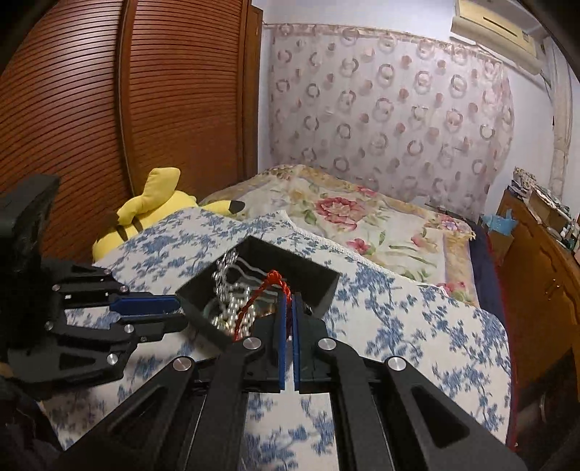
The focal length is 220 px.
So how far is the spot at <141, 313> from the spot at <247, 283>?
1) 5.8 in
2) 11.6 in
1) 5.8 in
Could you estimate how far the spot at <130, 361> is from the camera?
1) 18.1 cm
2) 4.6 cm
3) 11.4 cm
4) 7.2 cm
1) 18.1 cm
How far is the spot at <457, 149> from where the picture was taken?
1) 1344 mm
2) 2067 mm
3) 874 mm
1) 1344 mm
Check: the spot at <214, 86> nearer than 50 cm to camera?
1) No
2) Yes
1) No
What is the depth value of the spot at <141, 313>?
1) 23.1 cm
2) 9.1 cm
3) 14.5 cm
3) 14.5 cm
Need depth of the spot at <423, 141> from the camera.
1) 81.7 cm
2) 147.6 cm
2) 147.6 cm
